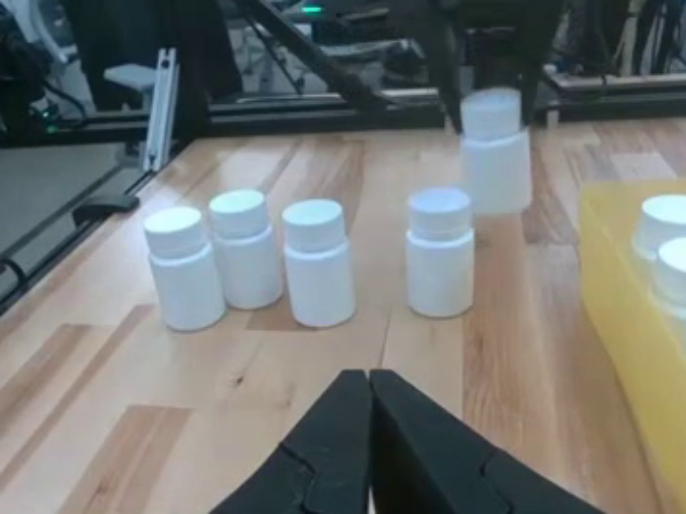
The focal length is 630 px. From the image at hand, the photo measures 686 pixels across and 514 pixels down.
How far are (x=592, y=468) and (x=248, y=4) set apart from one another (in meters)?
0.615

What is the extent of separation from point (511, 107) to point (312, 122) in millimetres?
404

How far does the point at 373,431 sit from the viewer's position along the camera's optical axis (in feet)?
0.273

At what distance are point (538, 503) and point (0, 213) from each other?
10.137 ft

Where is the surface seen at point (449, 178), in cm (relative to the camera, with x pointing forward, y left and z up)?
(58.8, -9.7, 7.2)

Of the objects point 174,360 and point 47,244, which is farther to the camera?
point 47,244

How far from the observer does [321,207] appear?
369 mm

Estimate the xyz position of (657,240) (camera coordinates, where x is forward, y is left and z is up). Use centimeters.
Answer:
(32.1, -15.7, 0.8)

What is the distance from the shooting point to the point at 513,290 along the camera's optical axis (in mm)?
405

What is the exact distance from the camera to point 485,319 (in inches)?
14.93

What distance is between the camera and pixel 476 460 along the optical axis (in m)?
0.071

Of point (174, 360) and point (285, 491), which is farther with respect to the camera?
point (174, 360)

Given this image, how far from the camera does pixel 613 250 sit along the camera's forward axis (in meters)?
0.312

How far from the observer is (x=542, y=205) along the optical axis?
1.687ft

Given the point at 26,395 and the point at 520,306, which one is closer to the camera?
the point at 26,395

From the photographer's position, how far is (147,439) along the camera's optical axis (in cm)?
30.8

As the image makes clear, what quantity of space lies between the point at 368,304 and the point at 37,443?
0.683ft

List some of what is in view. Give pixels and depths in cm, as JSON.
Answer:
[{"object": "table", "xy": [522, 292], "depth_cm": 40.2}]
